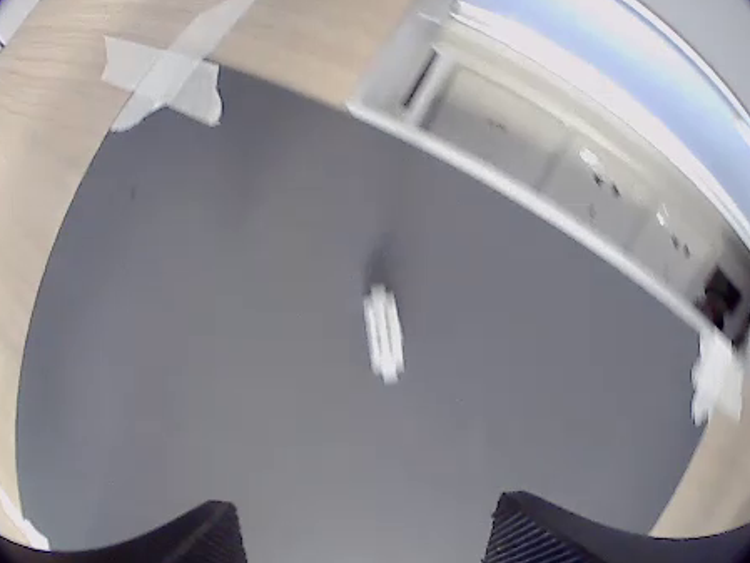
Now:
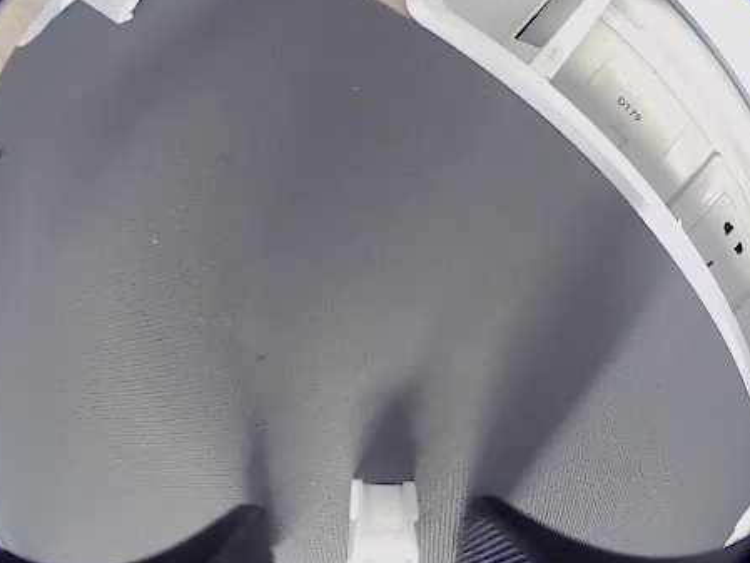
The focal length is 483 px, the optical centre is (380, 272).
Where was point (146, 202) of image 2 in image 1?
[253, 199]
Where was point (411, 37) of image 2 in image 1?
[349, 118]
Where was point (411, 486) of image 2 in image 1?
[391, 294]
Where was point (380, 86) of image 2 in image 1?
[341, 140]
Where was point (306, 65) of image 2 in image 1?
[311, 137]
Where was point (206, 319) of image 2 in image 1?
[288, 239]
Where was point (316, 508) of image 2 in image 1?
[347, 319]
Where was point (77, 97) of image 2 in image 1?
[196, 159]
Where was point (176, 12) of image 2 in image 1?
[242, 117]
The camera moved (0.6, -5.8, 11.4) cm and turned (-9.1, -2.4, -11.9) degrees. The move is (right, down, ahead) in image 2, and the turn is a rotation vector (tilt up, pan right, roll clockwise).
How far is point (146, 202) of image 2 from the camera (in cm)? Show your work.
Match in image 1: (253, 199)
Lens distortion: too large to triangulate
Depth by eye ≈ 7.3 cm
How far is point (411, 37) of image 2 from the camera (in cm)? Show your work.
Match in image 1: (349, 118)
Lens distortion: too large to triangulate
Depth by eye ≈ 7.3 cm
